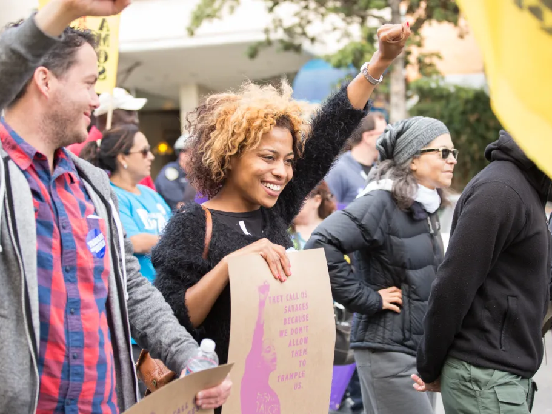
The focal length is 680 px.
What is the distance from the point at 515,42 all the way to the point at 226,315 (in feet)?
5.35

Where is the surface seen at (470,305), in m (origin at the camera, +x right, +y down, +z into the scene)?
(0.79, 0.40, 2.76)

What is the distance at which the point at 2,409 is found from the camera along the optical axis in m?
1.71

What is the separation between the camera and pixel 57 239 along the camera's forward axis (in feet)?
6.27

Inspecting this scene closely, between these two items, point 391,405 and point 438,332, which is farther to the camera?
point 391,405

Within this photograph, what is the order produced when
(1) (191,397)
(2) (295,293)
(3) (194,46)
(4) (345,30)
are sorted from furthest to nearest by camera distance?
(3) (194,46)
(4) (345,30)
(2) (295,293)
(1) (191,397)

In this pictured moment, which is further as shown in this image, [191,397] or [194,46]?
[194,46]

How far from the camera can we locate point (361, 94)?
2915mm

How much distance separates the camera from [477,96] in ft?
48.6

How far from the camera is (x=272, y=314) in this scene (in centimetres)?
230

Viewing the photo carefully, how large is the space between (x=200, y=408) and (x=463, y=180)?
580 inches

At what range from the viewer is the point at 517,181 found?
109 inches

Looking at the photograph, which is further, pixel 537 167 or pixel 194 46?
pixel 194 46

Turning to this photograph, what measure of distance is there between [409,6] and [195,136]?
31.6ft

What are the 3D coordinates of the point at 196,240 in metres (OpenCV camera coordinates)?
(-0.29, 0.12, 2.43)

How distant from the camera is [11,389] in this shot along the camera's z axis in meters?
1.71

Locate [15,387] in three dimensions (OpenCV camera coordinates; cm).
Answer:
(-66, 46, 172)

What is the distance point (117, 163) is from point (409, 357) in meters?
2.56

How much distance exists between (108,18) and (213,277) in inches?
186

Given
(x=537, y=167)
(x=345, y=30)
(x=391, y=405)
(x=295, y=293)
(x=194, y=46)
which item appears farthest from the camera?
(x=194, y=46)

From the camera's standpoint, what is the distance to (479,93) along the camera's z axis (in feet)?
48.7

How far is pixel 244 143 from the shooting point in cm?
256

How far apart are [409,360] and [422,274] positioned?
458 millimetres
